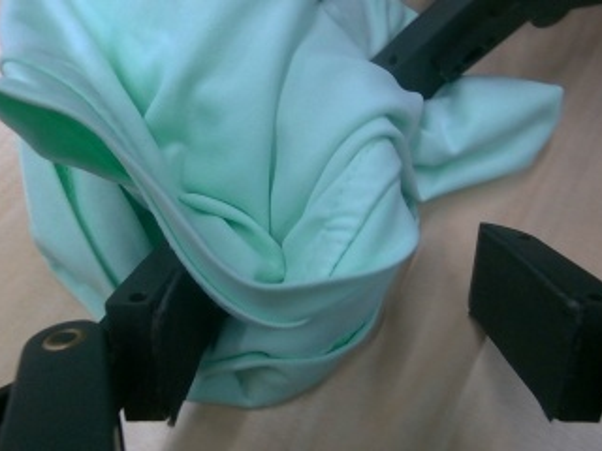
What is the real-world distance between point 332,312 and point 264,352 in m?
0.016

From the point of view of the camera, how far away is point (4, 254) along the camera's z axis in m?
0.115

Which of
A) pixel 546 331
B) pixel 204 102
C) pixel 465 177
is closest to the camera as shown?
pixel 546 331

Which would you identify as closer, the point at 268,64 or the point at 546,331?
the point at 546,331

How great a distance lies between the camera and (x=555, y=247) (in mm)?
115

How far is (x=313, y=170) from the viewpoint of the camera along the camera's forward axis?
85 millimetres

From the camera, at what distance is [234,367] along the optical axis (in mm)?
84

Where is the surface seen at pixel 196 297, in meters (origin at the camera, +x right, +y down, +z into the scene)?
(-0.020, 0.014, 0.079)

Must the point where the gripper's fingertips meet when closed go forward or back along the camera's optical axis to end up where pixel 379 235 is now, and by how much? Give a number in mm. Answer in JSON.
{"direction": "back", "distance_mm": 35}

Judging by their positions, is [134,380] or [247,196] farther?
[247,196]

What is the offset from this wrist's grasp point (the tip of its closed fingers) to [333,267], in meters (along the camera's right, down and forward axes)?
(-0.005, 0.001, -0.035)

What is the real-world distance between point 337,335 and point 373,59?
68 millimetres

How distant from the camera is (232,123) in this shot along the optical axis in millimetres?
86

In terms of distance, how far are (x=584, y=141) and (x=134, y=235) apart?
140mm

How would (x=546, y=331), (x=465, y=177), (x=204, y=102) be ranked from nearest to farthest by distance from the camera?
(x=546, y=331)
(x=204, y=102)
(x=465, y=177)

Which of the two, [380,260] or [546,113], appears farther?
[546,113]

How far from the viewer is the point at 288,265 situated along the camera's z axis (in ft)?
0.280

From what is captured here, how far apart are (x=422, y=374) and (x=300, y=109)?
0.230 feet

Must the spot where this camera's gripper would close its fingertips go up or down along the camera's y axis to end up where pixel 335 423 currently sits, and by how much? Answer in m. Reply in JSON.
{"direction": "down", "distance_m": 0.039}

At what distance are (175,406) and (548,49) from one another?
0.169m

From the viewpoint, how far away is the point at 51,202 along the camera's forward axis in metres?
0.090

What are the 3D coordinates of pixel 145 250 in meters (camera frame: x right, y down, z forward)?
(-0.035, 0.006, 0.092)

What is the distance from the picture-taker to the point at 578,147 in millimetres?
131

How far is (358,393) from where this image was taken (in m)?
0.099

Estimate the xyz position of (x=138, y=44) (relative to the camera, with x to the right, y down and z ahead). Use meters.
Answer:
(-0.036, -0.040, 0.089)

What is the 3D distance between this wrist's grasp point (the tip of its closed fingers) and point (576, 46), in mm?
125

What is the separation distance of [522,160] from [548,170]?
0.016 m
